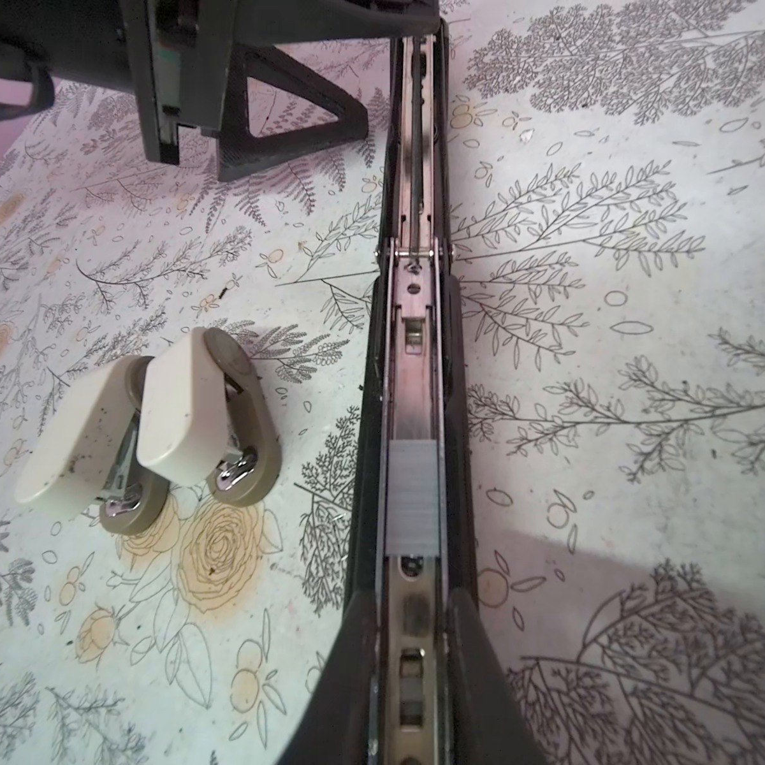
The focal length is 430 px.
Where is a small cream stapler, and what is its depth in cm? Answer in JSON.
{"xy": [163, 421], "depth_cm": 13.5}
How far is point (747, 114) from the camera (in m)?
0.148
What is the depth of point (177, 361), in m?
0.152
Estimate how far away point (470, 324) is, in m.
0.154
